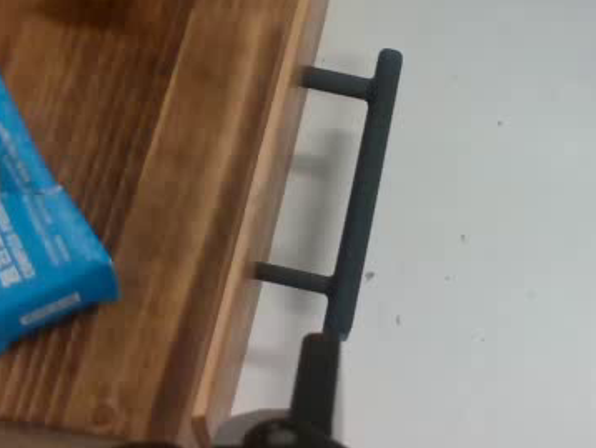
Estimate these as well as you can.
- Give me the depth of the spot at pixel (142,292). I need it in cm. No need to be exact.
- Approximately 45 centimetres.
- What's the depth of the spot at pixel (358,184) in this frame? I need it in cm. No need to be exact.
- 56 centimetres from the camera.
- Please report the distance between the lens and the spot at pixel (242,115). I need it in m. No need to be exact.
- It's roughly 0.49 metres from the lens.
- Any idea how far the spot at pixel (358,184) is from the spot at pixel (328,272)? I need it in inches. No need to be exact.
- Close to 3 inches.
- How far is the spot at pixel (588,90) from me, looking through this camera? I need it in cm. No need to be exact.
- That's 67 centimetres.
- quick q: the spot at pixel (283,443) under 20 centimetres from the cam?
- Yes
